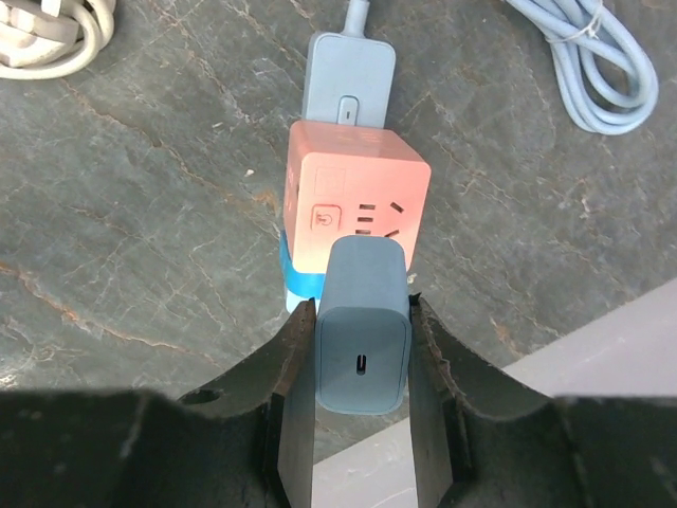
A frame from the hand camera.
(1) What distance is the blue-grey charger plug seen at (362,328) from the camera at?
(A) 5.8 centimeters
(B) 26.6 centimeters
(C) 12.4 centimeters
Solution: C
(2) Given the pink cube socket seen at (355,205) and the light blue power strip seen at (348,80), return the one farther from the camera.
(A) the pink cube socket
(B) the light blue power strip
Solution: B
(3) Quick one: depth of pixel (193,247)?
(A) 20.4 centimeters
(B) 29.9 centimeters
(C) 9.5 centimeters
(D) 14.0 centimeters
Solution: B
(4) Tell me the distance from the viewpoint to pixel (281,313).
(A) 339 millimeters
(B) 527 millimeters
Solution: A
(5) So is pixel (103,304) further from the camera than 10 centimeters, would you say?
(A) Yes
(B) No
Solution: A
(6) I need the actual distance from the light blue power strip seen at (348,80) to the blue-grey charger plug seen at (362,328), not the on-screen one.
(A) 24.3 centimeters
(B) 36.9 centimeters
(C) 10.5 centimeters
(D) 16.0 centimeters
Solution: D
